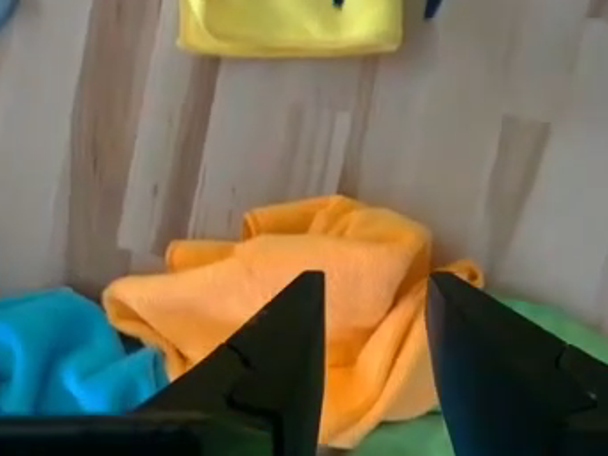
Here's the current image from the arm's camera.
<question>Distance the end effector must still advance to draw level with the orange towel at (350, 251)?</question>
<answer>approximately 17.7 centimeters</answer>
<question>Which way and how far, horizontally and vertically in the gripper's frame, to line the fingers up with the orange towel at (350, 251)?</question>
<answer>0.1 centimeters to the left, then 7.2 centimeters down</answer>
